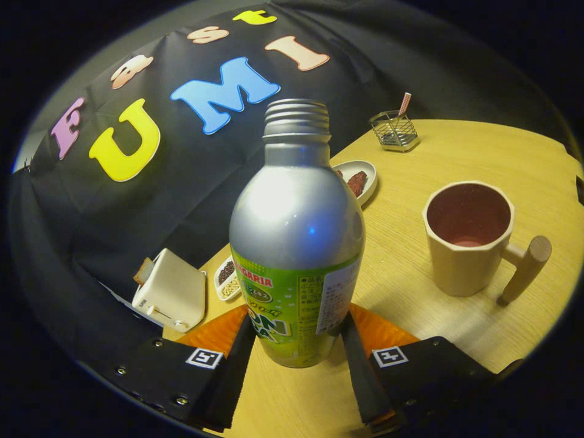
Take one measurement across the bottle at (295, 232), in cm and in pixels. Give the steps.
True span ≈ 5.8 cm
Edge pixels: (230, 219), (363, 246)
Apparent span = √((363 − 230)² + (246 − 219)²) = 136 px
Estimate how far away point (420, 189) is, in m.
0.30
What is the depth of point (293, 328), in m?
0.09
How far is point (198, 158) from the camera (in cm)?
55.2
